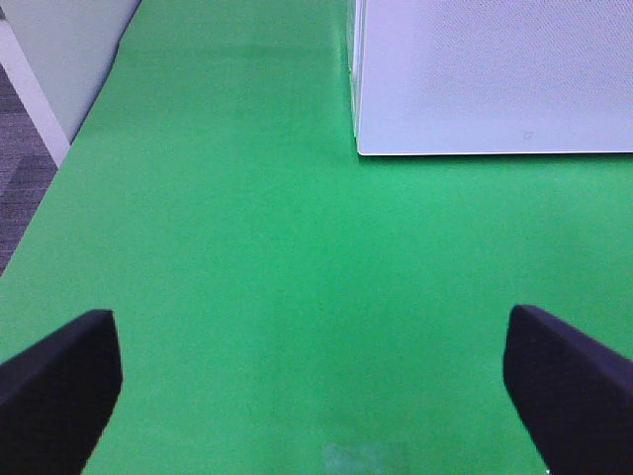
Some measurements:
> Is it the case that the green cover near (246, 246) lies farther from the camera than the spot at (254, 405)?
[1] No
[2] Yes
[2]
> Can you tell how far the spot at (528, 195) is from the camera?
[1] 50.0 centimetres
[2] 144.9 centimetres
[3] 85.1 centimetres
[1]
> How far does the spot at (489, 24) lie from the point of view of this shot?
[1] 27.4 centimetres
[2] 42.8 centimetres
[2]
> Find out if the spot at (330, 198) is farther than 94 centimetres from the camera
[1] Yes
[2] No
[2]
